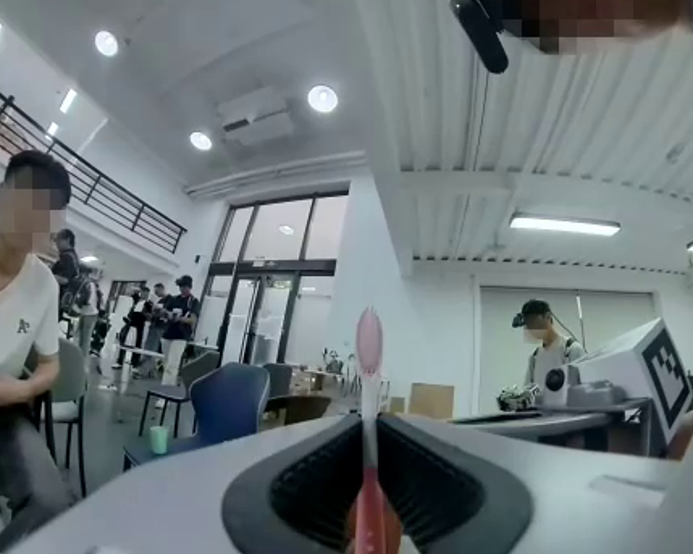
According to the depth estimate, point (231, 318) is 15.8 feet from the camera.
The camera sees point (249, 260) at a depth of 17.0 feet.
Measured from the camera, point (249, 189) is 18.3 feet away.
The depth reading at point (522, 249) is 9.6 feet.
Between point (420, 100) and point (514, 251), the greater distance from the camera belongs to point (514, 251).
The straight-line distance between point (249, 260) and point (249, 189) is 5.9 feet.
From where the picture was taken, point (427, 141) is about 5.7 feet away.
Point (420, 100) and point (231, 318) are 16.1 feet apart.
